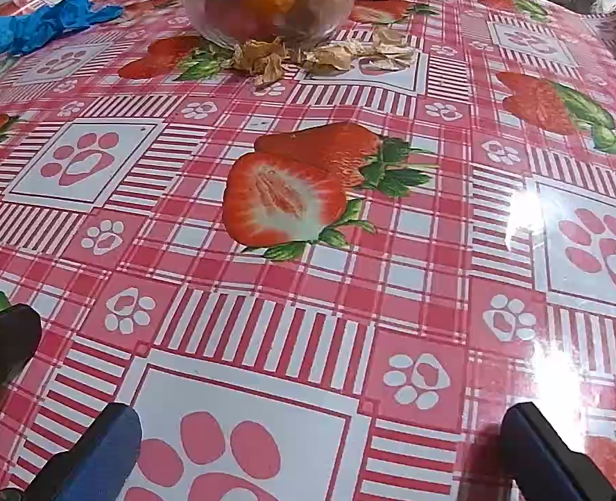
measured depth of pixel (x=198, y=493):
9.8 centimeters.
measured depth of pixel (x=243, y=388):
11.8 centimeters.
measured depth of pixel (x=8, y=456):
10.1 centimeters.
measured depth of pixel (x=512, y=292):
13.8 centimeters.
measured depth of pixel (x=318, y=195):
17.0 centimeters.
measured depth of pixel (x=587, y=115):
22.4 centimeters.
